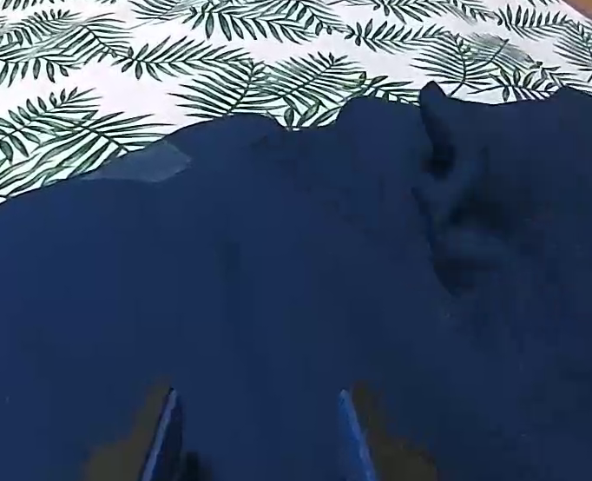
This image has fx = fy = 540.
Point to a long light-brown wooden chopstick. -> I can't answer that: there isn't a long light-brown wooden chopstick in the photo.
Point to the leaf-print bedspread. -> (8, 78)
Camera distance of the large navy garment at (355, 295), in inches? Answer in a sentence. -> I'd estimate 8 inches.
